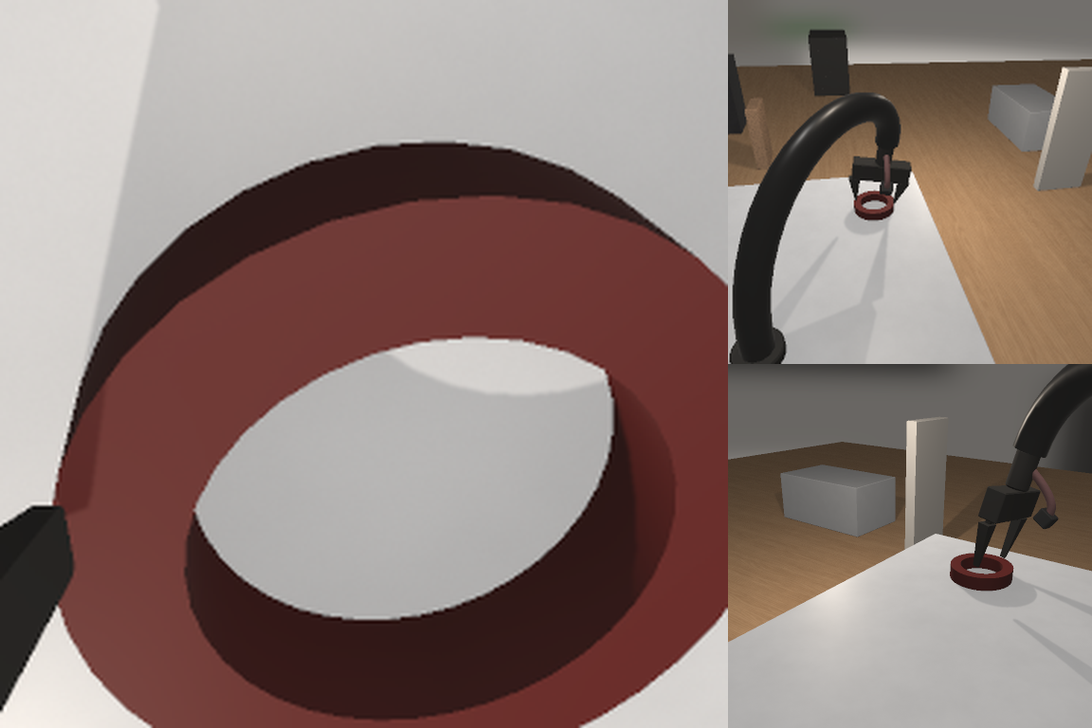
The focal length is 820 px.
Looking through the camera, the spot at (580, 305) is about 10.6 centimeters away.
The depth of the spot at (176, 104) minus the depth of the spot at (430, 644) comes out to -4.7 centimeters.
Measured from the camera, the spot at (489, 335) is 10.6 centimeters away.
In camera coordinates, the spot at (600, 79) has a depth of 11.7 centimeters.
